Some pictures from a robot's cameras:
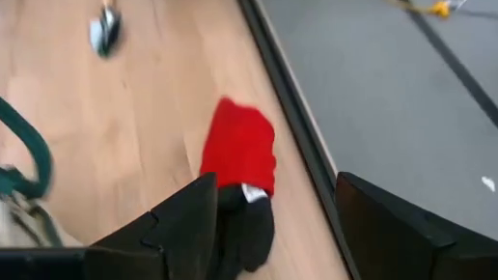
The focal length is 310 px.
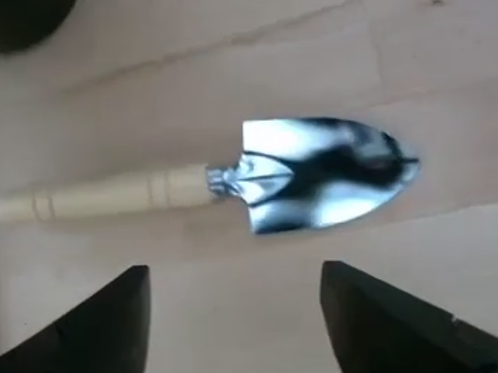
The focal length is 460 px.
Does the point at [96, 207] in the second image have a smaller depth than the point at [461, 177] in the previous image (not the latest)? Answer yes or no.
Yes.
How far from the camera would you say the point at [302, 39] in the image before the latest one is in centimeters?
154 centimeters.
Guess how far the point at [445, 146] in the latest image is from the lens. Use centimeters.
18 centimeters.
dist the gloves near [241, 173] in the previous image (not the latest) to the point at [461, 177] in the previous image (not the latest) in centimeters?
128 centimeters.
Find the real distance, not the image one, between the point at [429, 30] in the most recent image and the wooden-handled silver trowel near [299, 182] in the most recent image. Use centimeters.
8 centimeters.
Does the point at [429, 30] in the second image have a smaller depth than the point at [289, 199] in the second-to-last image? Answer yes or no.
Yes.
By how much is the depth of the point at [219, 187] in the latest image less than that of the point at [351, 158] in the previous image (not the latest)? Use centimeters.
105 centimeters.
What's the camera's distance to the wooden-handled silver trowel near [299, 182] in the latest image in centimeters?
19 centimeters.
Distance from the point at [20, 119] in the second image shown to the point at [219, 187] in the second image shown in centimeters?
10 centimeters.
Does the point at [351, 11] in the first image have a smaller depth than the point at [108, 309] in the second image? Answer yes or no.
No.
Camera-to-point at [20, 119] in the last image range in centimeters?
20 centimeters.
